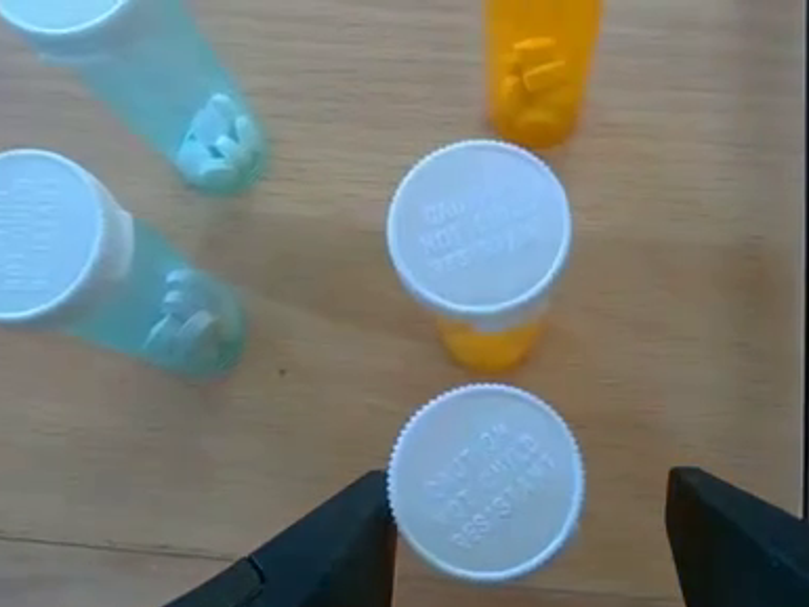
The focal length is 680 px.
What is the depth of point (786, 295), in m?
0.157
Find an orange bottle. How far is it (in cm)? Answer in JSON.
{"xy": [541, 32], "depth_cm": 12.8}
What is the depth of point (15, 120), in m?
0.167
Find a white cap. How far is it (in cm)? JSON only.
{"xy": [486, 461], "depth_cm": 8.9}
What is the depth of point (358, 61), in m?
0.168
